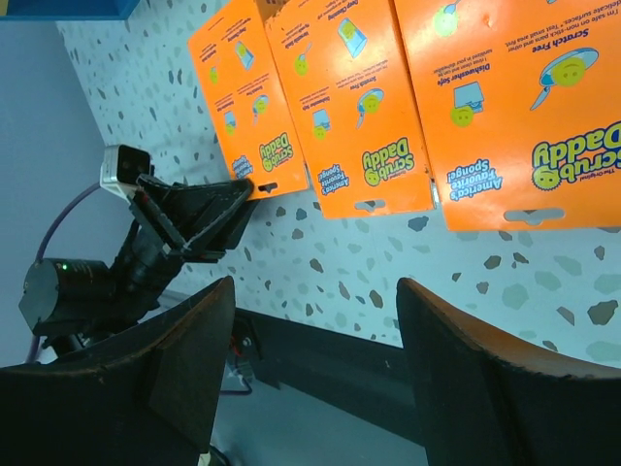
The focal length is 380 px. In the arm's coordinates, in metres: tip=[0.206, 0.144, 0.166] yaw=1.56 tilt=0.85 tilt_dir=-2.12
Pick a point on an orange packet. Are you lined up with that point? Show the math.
Orange packet: pixel (514, 78)
Where the gripper would land, going straight down: (454, 205)
Error right in the image ≈ 0.019 m
Error up in the image ≈ 0.070 m
Image right, in the arm's axes = (cos(yaw), sin(yaw)) = (cos(1.56), sin(1.56)) = (0.011, 1.000)
Image up, in the arm's axes = (-sin(yaw), cos(yaw)) = (-1.000, 0.011)
Move = error right · image right + error up · image up = 0.019 · (0.011, 1.000) + 0.070 · (-1.000, 0.011) = (-0.070, 0.020) m
Target = tip + move = (0.206, 0.144) + (-0.070, 0.020) = (0.136, 0.164) m
Distance to move = √((-0.070)² + 0.020²) = 0.073 m
Lined up (within 0.02 m)? 0.073 ≥ 0.02, so no
